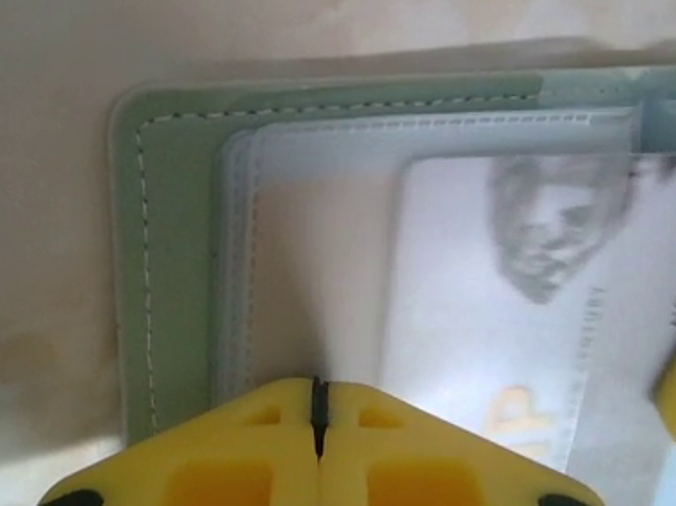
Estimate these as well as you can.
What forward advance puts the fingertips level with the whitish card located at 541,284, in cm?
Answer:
around 1.5 cm
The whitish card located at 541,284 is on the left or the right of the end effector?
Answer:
right
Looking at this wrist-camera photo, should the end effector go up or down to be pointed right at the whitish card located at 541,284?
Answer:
up
